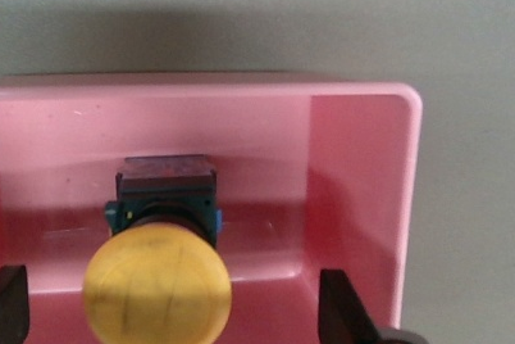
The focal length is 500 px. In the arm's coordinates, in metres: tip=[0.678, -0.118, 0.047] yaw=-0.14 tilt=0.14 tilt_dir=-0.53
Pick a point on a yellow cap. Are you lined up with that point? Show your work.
Yellow cap: pixel (158, 284)
Going straight down, the gripper lands at: (178, 281)
Offset right in the image: about -0.007 m
Offset up in the image: about 0.021 m
Image right, in the arm's axes = (cos(yaw), sin(yaw)) = (cos(-0.14), sin(-0.14)) = (0.990, -0.140)
Image up, in the arm's axes = (-sin(yaw), cos(yaw)) = (0.140, 0.990)
Move = offset right * image right + offset up * image up = -0.007 * (0.990, -0.140) + 0.021 * (0.140, 0.990) = (-0.004, 0.022) m
Target = tip + move = (0.678, -0.118) + (-0.004, 0.022) = (0.674, -0.096) m
Length of the move = sqrt((-0.004)^2 + 0.022^2) = 0.022 m
Lined up (within 0.02 m)? 0.022 >= 0.02, so no
